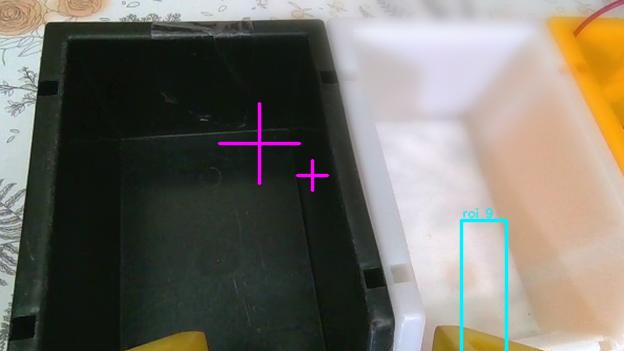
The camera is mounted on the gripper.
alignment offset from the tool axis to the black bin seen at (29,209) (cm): left: 9.7 / up: 0.9
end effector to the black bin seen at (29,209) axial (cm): 5.2
